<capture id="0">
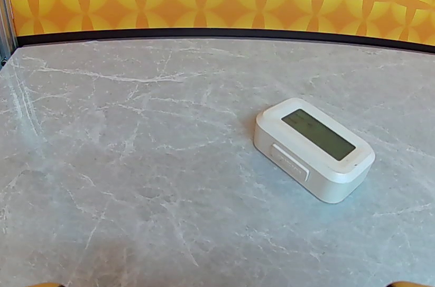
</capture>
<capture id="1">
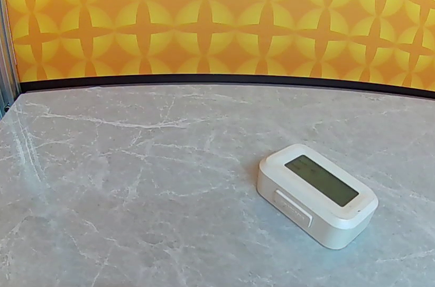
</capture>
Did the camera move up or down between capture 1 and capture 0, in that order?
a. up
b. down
b
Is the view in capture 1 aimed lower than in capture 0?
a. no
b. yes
a
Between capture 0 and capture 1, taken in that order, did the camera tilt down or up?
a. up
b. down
a
